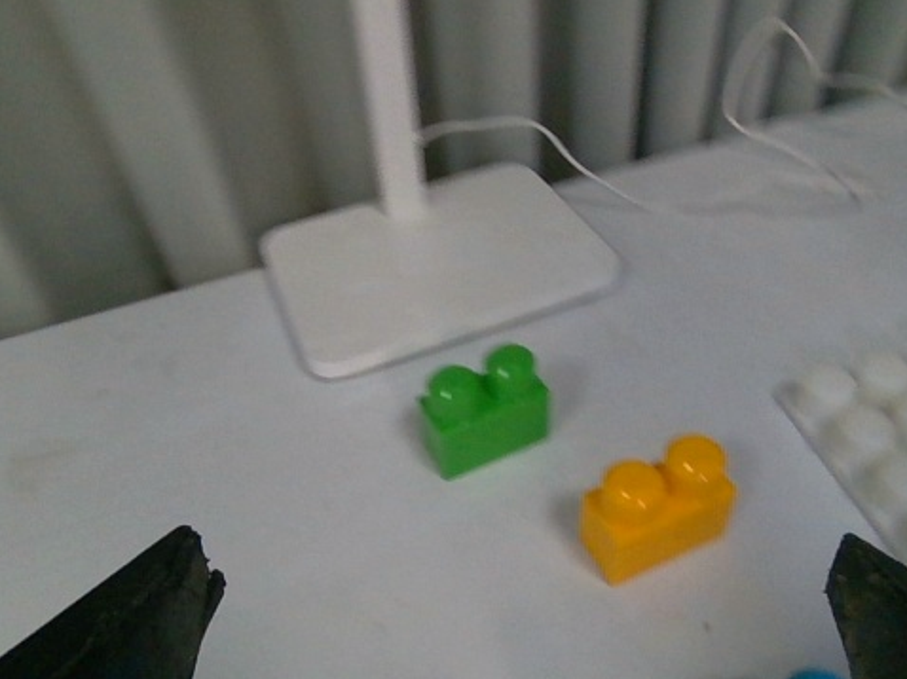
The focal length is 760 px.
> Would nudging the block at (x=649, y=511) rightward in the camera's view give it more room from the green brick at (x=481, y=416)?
Yes
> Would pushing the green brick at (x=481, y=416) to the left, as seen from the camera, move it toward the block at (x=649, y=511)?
No
